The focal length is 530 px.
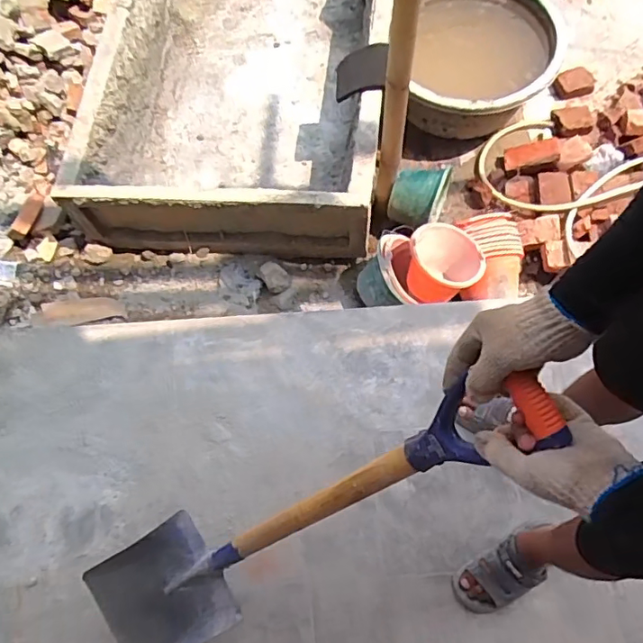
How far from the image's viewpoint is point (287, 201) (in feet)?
5.37

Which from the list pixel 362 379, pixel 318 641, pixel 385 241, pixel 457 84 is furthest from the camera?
pixel 457 84

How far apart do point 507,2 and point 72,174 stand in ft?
6.29

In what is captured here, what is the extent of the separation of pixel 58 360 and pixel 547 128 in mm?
1953

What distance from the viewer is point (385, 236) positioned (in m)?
1.75

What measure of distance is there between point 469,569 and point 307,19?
2325 millimetres

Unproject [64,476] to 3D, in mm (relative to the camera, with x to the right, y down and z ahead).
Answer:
(-619, 374, 1256)

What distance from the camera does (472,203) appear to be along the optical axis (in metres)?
2.03

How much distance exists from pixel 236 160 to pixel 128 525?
141.0cm

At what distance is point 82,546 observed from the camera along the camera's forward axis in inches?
47.19

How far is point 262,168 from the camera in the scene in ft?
6.73

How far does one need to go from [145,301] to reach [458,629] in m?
1.36

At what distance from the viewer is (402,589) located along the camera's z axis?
3.889 ft

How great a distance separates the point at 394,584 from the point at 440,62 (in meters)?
2.08

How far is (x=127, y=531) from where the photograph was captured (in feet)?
3.97

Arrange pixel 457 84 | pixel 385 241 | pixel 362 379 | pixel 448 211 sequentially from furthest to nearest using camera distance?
pixel 457 84
pixel 448 211
pixel 385 241
pixel 362 379

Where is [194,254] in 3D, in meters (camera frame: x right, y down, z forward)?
(-0.447, -0.236, 1.865)

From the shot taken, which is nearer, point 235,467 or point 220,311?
point 235,467

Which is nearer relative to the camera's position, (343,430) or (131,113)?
(343,430)

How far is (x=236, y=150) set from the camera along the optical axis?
2.08 metres

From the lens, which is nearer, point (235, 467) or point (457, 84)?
point (235, 467)

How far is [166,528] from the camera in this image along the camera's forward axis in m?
1.02

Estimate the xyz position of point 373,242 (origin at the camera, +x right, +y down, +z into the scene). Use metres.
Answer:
(0.194, -0.295, 1.984)
